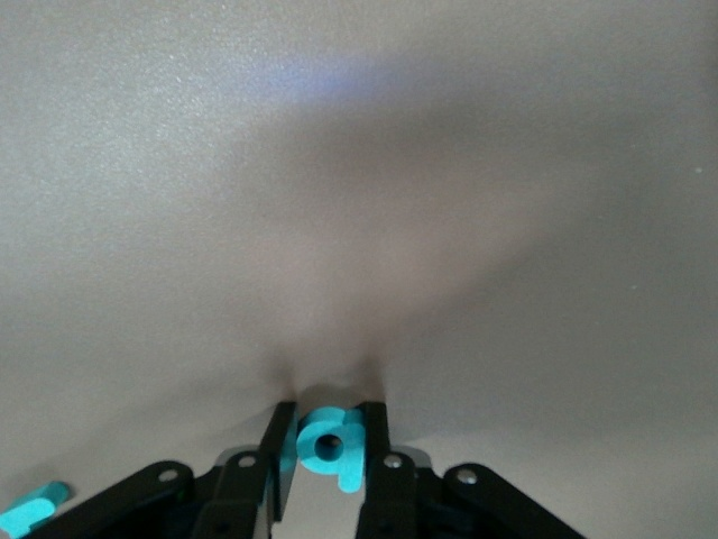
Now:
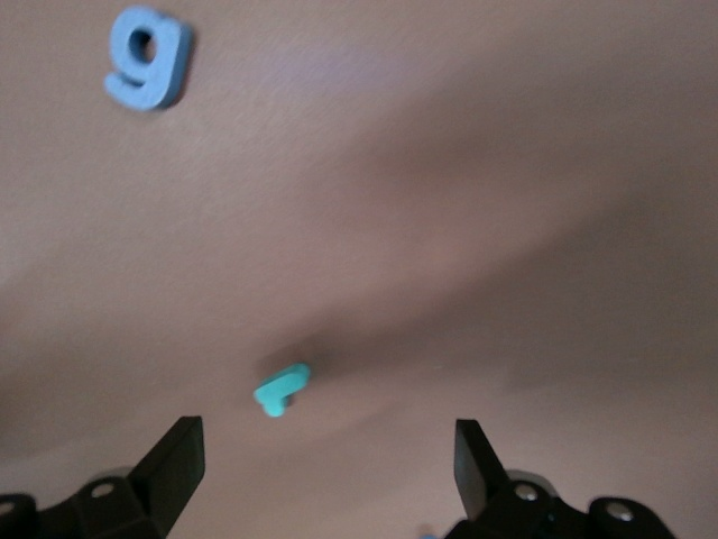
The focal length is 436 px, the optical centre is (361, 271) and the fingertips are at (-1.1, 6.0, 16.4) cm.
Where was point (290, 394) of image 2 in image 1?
[39, 521]
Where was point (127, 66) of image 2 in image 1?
out of view
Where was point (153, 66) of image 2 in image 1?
out of view
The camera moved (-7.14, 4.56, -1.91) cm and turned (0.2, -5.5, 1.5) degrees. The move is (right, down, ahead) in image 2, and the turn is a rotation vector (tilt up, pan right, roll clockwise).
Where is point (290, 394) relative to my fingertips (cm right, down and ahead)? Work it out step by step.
In image 1: (39, 521)
Lens distortion: small
Corrected for the turn = (39, 521) rotated by (-0.2, 5.5, -1.5) degrees = (105, 515)
Parallax in x = 105 - 290 = -185 px
Pixels from centre = 105 - 361 = -256 px
Depth = (focal length · move right - pixels from centre · move ahead) / parallax = (436 · (-7.14) - (-256) · (-1.91)) / (-185) = (-3113.04 - 488.96) / (-185) = -3602 / (-185) = 19.5 cm
Right of the camera = (x - centre x) · depth / focal length = (290 - 361) · 19.5 / 436 = -3.2 cm
Down from the camera = (y - centre y) · depth / focal length = (394 - 271) · 19.5 / 436 = 5.5 cm
Offset = (right, down, depth) - fingertips = (-3.2, 5.5, 19.5) - (-1.1, 6.0, 16.4) = (-2.1, -0.5, 3.1) cm
Between the fingers? no
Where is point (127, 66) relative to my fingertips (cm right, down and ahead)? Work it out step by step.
In image 1: out of view, so can't triangulate
Estimated depth ≈ 15.3 cm
Right of the camera = (x - centre x) · depth / focal length = (127 - 361) · 15.3 / 436 = -8.2 cm
Down from the camera = (y - centre y) · depth / focal length = (66 - 271) · 15.3 / 436 = -7.2 cm
Offset = (right, down, depth) - fingertips = (-8.2, -7.2, 15.3) - (-1.1, 6.0, 16.4) = (-7.1, -13.2, -1.1) cm
Between the fingers? no
